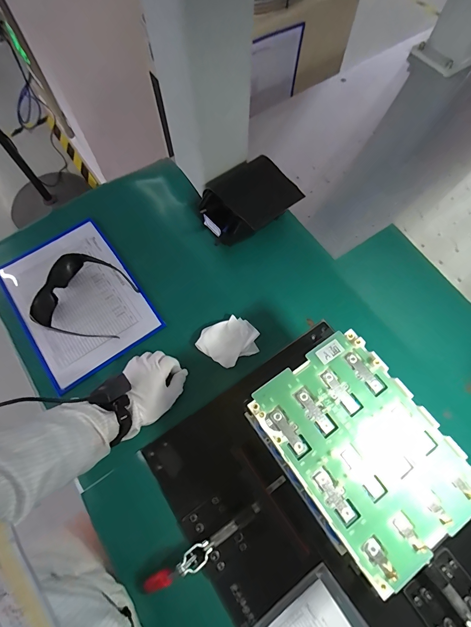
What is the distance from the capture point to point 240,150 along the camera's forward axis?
0.635 meters

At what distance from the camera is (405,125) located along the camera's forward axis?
103.6 cm

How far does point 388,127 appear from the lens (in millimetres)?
1050

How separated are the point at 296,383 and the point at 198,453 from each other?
0.233 meters

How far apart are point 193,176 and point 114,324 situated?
328mm

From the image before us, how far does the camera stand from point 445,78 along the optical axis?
91.6 centimetres

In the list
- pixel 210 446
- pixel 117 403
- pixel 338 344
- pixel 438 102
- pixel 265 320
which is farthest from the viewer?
pixel 438 102

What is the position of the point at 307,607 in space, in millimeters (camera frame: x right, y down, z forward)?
(101, 415, 457)

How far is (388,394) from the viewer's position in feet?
1.358

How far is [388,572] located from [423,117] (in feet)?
3.894

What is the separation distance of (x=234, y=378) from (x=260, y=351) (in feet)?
0.227

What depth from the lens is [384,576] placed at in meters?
0.343

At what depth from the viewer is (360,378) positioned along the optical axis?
422 millimetres

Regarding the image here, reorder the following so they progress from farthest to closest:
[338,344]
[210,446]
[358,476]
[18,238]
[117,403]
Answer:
[18,238]
[210,446]
[117,403]
[338,344]
[358,476]

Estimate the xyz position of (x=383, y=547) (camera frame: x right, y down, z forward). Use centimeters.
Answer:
(16.2, 25.7, 35.6)

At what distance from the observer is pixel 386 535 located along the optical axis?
0.359 meters

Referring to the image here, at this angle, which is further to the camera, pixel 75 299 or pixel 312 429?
pixel 75 299

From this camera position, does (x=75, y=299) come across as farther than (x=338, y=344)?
Yes

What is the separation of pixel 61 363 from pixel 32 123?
1828mm

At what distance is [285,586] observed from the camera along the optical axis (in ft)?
1.529

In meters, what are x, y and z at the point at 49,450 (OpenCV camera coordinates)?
(-0.195, 0.144, 0.341)

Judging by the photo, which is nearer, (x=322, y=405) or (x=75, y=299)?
(x=322, y=405)

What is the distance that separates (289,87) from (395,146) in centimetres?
39.8
